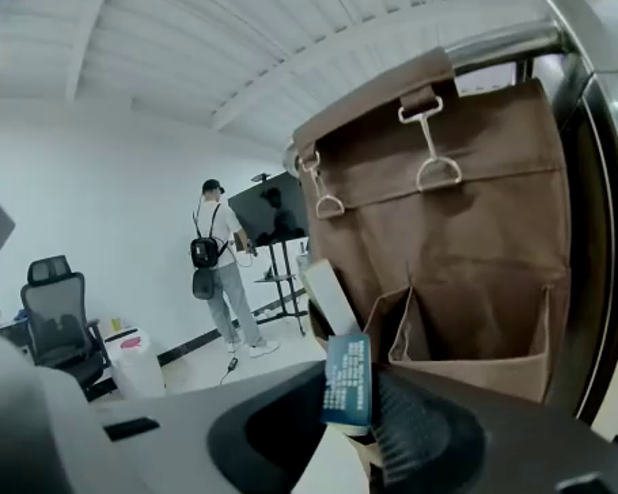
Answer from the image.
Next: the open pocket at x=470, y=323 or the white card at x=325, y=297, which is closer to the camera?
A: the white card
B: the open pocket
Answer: B
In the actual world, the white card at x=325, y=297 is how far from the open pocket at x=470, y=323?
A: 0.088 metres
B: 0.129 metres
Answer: B
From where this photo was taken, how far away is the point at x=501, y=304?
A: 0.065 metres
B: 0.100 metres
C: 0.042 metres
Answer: B
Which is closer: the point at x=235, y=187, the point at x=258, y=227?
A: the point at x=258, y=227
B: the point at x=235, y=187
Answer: A
